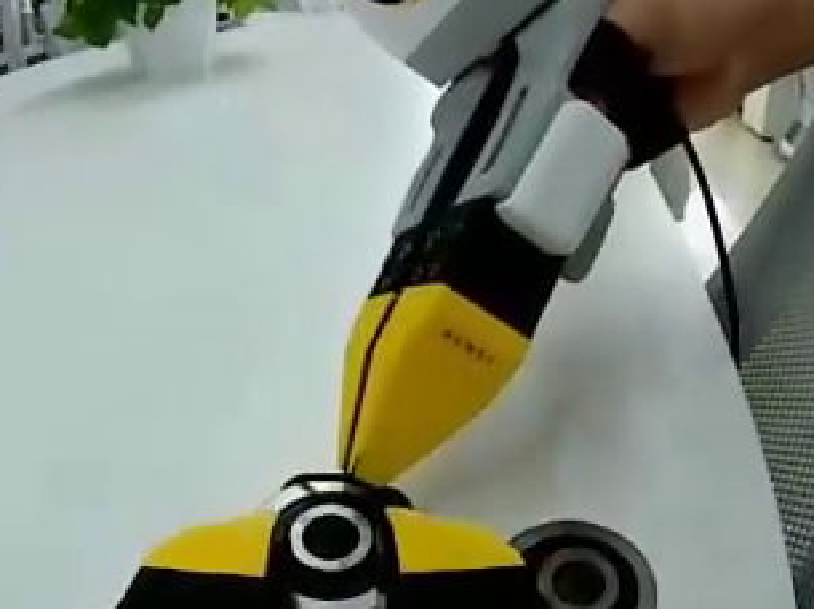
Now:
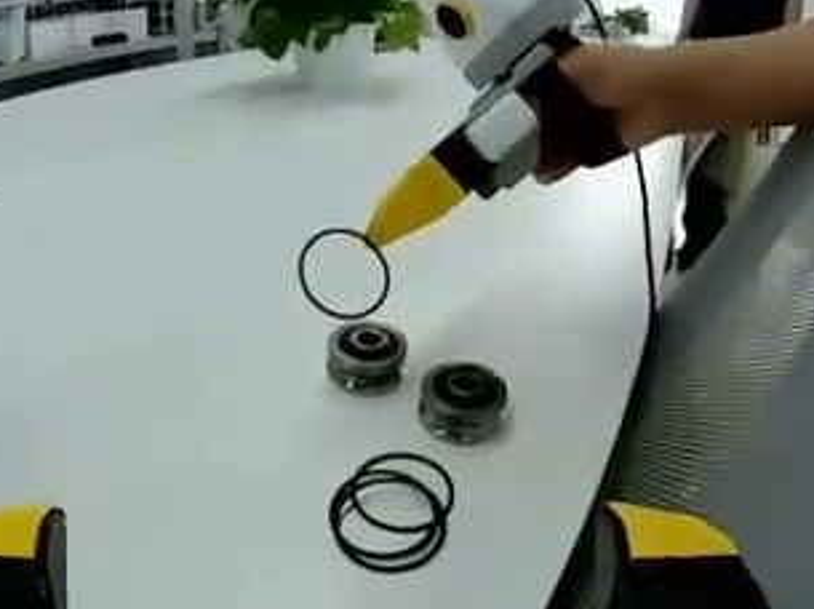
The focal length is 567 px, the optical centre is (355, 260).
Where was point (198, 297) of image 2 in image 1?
[3, 444]
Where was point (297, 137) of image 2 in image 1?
[136, 134]
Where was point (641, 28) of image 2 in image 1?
out of view
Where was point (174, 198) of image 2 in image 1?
out of view
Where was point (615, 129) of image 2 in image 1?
moved
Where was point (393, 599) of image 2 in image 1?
out of view
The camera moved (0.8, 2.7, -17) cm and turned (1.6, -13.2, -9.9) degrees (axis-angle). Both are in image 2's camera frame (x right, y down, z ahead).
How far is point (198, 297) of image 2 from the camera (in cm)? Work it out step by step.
Match in image 1: (3, 444)
Lens distortion: too large to triangulate
Depth by eye ≈ 35.9 cm
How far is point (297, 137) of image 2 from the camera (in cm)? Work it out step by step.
Match in image 1: (136, 134)
Lens distortion: too large to triangulate
Depth by eye ≈ 70.9 cm
